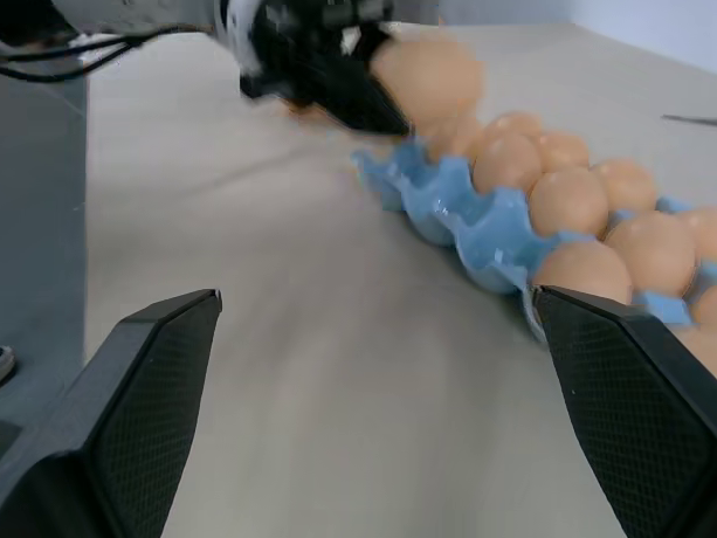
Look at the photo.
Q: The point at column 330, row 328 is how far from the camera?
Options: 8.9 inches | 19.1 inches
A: 8.9 inches
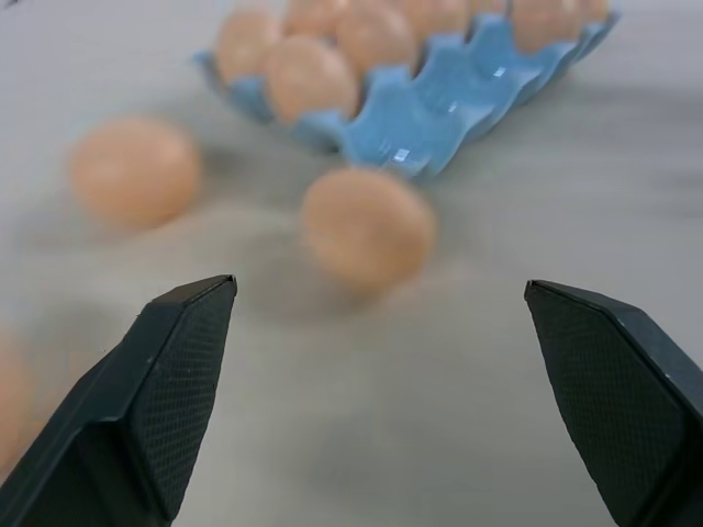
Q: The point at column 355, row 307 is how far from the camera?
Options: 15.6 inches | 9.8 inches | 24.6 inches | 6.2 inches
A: 6.2 inches
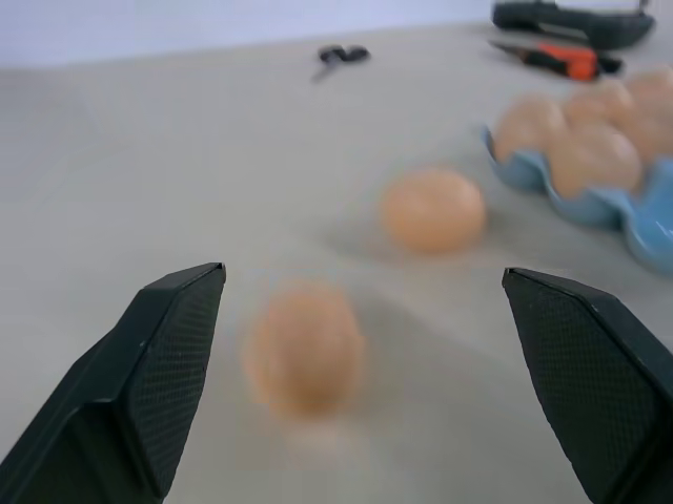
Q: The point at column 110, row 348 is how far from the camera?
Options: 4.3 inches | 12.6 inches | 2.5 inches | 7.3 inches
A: 2.5 inches
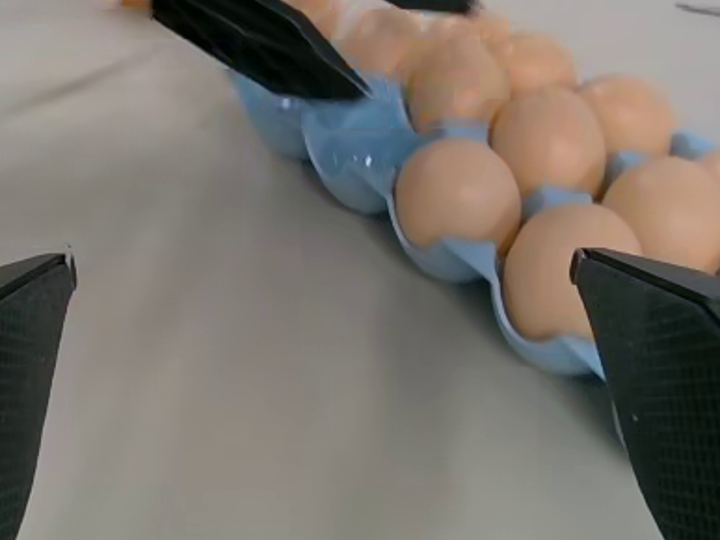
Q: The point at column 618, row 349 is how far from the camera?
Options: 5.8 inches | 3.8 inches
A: 3.8 inches
